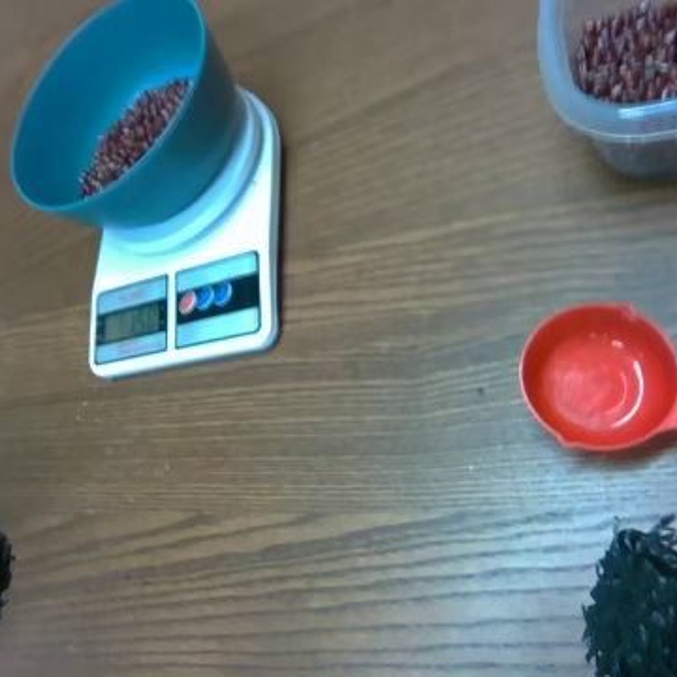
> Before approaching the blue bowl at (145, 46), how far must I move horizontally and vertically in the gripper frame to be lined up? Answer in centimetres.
It's 12.2cm left and 7.9cm up in the gripper's frame.
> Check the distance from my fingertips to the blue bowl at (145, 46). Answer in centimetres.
My estimate: 44.3cm.
